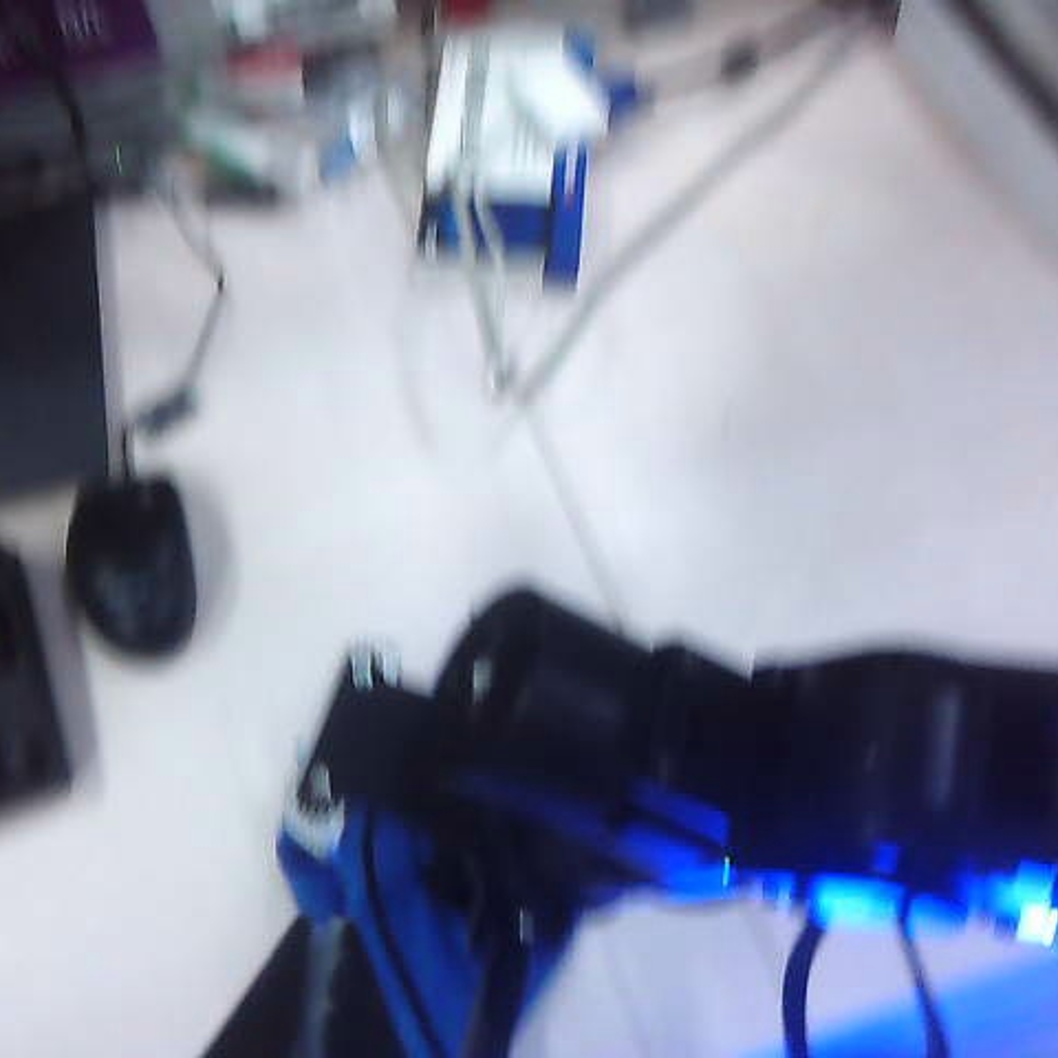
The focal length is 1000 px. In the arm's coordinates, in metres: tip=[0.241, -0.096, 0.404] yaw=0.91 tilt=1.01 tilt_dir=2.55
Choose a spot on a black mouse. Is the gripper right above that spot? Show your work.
Black mouse: pixel (133, 569)
Spot straight below the gripper: (481, 1049)
Offset right in the picture: about -0.169 m
Offset up in the picture: about 0.207 m
Picture right, in the arm's axes = (cos(yaw), sin(yaw)) = (cos(0.91), sin(0.91)) = (0.614, 0.790)
Picture up, in the arm's axes = (-sin(yaw), cos(yaw)) = (-0.790, 0.614)
Move = offset right * picture right + offset up * picture up = -0.169 * (0.614, 0.790) + 0.207 * (-0.790, 0.614) = (-0.267, -0.006) m
Target = tip + move = (0.241, -0.096) + (-0.267, -0.006) = (-0.026, -0.102) m
Length of the move = sqrt((-0.267)^2 + (-0.006)^2) = 0.267 m
Lined up (within 0.02 m)? 0.267 >= 0.02, so no
